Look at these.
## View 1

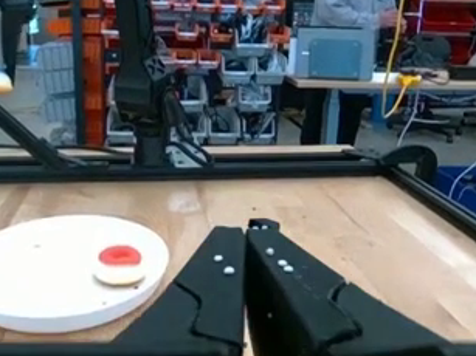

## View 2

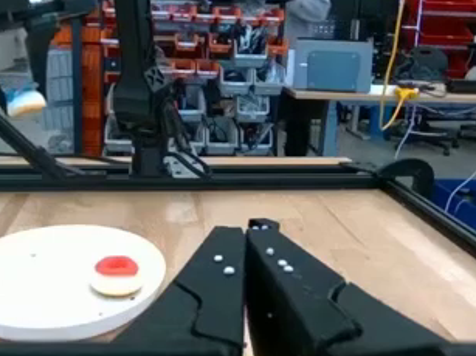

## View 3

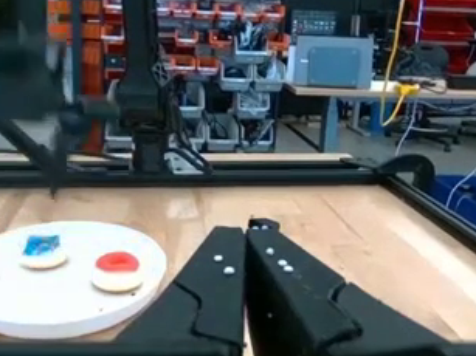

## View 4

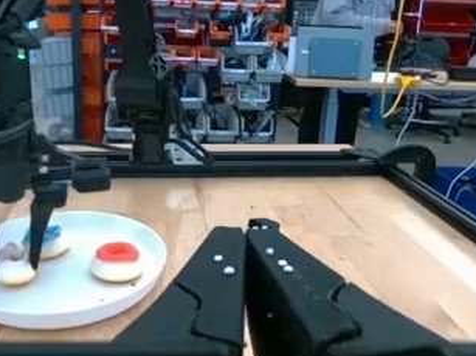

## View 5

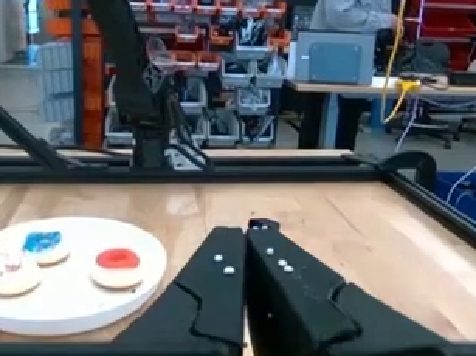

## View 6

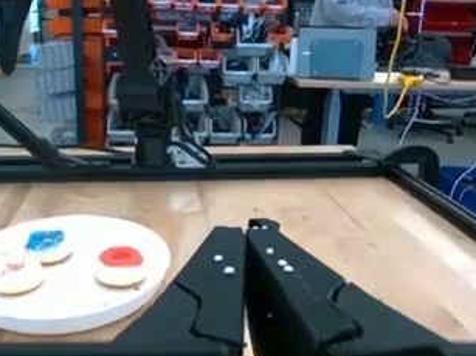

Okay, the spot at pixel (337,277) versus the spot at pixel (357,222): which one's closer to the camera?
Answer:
spot at pixel (337,277)
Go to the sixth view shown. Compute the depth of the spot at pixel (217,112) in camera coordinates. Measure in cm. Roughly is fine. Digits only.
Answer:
237
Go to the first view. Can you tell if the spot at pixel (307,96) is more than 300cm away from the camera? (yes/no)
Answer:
no
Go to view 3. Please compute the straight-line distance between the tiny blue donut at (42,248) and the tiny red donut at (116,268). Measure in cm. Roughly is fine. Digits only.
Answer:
9
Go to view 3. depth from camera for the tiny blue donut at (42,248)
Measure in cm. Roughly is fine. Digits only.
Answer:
49
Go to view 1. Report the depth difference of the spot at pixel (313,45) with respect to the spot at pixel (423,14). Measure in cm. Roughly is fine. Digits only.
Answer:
-134
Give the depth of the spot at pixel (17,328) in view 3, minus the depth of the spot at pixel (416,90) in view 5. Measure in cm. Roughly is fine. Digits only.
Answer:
-186
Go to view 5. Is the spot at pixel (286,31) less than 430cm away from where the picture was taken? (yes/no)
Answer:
yes
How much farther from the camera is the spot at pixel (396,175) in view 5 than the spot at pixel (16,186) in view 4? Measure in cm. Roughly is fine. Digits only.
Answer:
41
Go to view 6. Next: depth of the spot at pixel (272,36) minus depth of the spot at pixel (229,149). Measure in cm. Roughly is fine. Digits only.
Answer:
160
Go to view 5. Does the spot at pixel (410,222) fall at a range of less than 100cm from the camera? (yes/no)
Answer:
yes
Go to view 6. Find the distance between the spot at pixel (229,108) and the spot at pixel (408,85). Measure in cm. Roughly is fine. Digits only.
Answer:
79
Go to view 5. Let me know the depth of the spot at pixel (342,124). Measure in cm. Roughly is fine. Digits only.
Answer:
258
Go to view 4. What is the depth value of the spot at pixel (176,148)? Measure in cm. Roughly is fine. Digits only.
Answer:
77
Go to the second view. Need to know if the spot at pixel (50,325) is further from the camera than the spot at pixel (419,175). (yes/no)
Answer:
no
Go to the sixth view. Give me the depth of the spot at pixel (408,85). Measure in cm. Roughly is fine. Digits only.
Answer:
220
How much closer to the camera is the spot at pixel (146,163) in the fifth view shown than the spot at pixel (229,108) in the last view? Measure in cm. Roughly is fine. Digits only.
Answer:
163
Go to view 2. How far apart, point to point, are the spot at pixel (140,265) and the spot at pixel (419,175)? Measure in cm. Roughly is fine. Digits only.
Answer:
51
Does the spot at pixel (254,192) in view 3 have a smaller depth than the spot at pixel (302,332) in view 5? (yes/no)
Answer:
no
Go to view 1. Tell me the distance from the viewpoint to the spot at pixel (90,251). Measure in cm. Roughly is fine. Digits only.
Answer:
49
